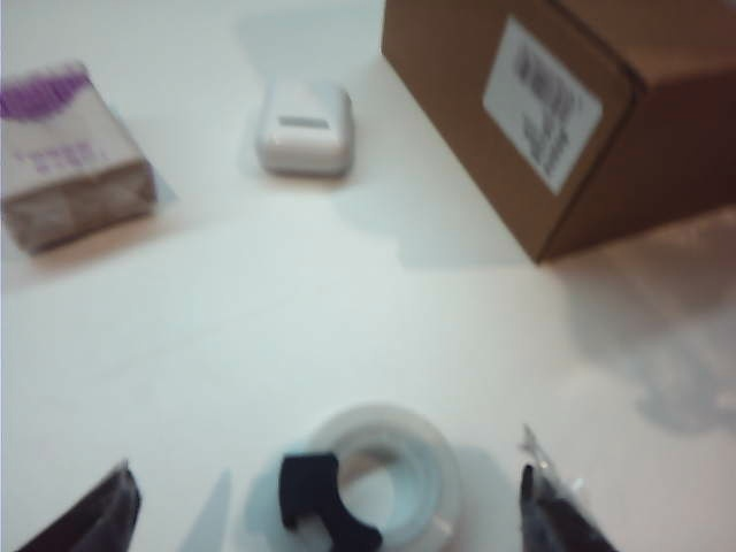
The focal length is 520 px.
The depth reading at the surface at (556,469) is 0.167 m.
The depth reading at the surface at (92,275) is 0.193 m.
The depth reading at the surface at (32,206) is 0.182 m.
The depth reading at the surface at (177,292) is 0.192 m.
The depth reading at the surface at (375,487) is 0.158 m.
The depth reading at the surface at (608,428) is 0.178 m.
